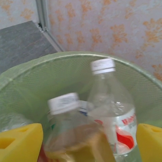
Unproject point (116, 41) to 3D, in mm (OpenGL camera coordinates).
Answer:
(94, 104, -337)

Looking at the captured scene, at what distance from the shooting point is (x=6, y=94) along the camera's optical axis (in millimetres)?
156

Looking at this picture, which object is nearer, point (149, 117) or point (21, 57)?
point (149, 117)

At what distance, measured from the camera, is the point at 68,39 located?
0.561 m

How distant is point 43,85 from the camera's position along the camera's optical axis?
209 millimetres

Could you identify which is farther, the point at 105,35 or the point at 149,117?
the point at 105,35

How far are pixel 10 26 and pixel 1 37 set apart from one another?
73 millimetres

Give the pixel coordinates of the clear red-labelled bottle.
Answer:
(112, 101)

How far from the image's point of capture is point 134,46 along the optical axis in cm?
29.8

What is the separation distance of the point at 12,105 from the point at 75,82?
0.393 ft

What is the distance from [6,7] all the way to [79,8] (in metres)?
0.323

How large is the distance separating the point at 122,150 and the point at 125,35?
0.249 m

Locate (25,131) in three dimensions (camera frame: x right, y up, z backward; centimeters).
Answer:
(-3.3, -3.0, -8.0)

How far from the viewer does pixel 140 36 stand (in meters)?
0.273

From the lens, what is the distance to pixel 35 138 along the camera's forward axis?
8.5 centimetres

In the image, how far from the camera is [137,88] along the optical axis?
0.722 ft

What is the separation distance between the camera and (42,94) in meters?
0.217

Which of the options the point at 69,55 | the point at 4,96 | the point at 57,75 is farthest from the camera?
the point at 57,75
